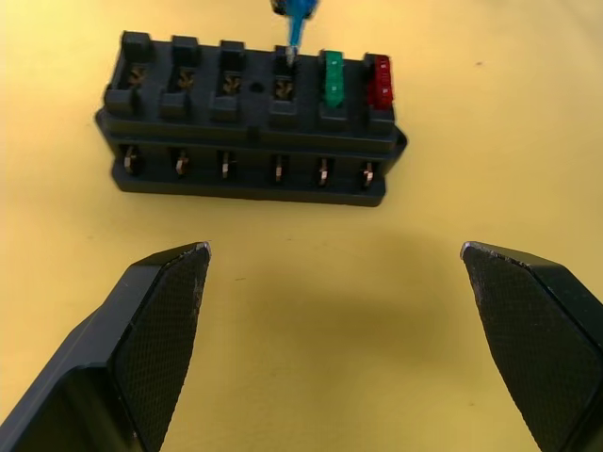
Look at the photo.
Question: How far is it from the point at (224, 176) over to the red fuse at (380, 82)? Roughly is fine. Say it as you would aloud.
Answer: six centimetres

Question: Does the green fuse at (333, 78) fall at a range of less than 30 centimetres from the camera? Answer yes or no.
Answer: yes

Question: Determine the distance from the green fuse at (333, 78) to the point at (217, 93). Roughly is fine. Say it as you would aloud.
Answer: four centimetres

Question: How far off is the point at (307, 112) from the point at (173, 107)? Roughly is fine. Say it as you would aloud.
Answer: four centimetres

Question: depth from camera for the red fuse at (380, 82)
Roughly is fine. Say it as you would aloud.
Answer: twelve centimetres

